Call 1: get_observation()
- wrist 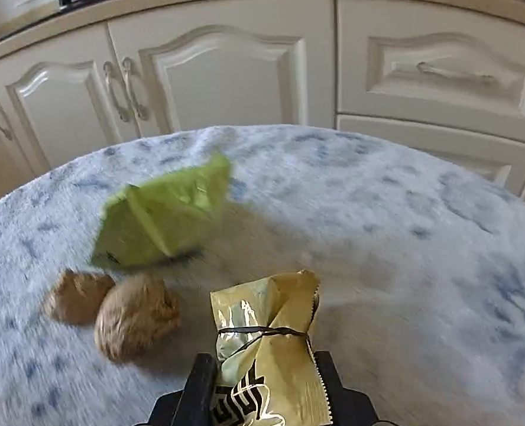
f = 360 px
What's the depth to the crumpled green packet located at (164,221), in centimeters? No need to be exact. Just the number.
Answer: 13
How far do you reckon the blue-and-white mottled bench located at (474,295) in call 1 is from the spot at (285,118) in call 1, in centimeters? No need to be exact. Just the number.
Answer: 55
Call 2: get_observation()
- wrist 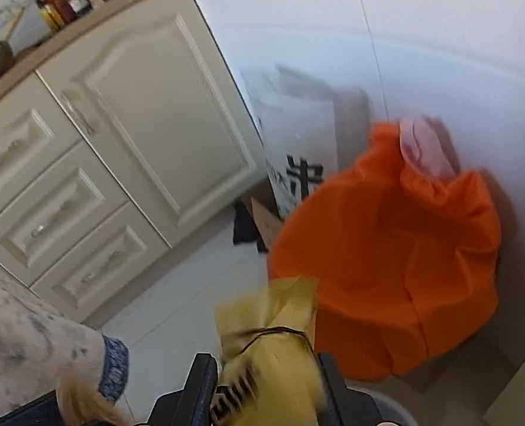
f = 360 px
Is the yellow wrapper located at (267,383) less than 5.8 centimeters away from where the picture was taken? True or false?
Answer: false
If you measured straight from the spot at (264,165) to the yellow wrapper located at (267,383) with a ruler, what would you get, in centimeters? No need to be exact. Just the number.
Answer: 110
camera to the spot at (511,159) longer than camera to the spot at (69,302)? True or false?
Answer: false
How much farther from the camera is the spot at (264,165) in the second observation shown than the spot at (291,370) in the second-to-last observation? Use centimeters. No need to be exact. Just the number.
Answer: 108
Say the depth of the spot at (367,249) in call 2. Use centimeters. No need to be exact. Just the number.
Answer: 50
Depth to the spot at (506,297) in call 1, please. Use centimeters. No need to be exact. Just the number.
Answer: 13
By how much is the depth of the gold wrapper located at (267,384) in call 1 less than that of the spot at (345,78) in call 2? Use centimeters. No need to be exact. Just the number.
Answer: 50
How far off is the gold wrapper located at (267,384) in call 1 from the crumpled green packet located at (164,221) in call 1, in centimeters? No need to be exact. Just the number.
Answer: 7
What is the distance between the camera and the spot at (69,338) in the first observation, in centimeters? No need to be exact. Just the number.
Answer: 14
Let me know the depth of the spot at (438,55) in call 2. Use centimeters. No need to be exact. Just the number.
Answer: 39
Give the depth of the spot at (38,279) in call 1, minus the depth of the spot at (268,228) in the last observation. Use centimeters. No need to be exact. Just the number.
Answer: -75
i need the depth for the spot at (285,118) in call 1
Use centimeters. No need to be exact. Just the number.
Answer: 65
